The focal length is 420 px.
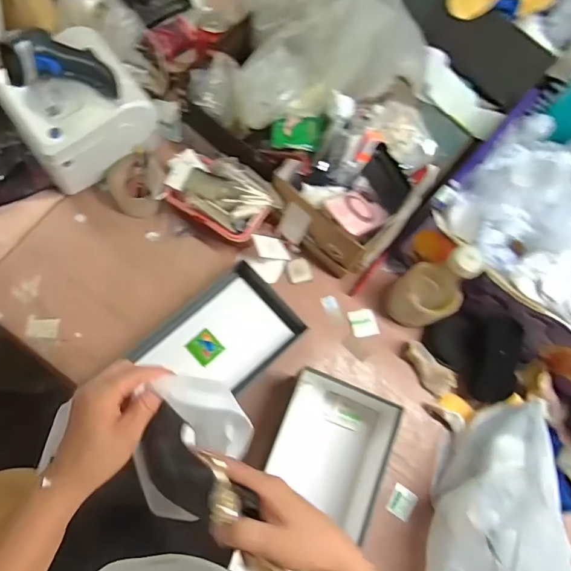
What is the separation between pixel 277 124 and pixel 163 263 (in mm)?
293

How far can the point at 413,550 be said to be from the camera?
60.9 centimetres

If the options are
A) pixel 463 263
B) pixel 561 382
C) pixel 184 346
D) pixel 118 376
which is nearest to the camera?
pixel 118 376

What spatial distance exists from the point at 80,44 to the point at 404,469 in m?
0.831

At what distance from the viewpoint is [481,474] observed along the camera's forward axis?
0.615 meters

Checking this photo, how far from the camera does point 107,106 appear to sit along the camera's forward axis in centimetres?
64.4

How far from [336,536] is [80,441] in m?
0.230

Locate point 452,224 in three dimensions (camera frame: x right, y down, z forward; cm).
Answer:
(25.4, -8.7, 71.9)

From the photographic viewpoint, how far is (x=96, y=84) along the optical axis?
0.639m

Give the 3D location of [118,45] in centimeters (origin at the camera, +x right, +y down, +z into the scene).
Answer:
(-30.7, -42.1, 79.1)

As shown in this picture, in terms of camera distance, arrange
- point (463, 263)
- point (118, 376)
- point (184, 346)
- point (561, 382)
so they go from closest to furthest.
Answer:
point (118, 376)
point (463, 263)
point (184, 346)
point (561, 382)

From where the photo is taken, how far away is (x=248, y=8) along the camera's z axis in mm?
788

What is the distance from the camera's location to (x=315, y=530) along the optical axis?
332 millimetres

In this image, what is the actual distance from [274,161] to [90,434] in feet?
1.642

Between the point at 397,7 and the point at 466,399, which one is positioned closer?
the point at 397,7

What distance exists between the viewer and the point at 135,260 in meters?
0.725

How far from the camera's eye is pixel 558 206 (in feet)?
2.240

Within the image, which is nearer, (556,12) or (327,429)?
(327,429)

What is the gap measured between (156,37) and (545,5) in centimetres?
63.1

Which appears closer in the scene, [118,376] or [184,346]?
[118,376]

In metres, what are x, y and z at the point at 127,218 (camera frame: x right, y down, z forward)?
(-0.285, -0.113, 0.740)

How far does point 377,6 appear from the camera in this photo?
2.021 feet

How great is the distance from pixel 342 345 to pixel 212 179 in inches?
13.68
